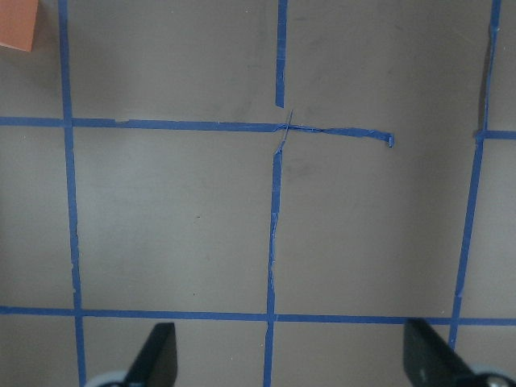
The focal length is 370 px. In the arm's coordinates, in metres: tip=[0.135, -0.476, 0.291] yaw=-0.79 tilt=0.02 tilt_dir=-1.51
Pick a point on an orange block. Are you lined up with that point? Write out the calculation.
Orange block: pixel (17, 12)
Spot straight below the gripper: (268, 214)
Error right in the picture ≈ -0.253 m
Error up in the picture ≈ 0.225 m
Picture right, in the arm's axes = (cos(yaw), sin(yaw)) = (cos(-0.79), sin(-0.79)) = (0.704, -0.710)
Picture up, in the arm's axes = (-sin(yaw), cos(yaw)) = (0.710, 0.704)
Move = error right × picture right + error up × picture up = -0.253 × (0.704, -0.710) + 0.225 × (0.710, 0.704) = (-0.018, 0.338) m
Goal = tip + move = (0.135, -0.476) + (-0.018, 0.338) = (0.117, -0.138) m
Length of the move = √((-0.018)² + 0.338²) = 0.338 m
Lined up (within 0.02 m)? 0.338 ≥ 0.02, so no
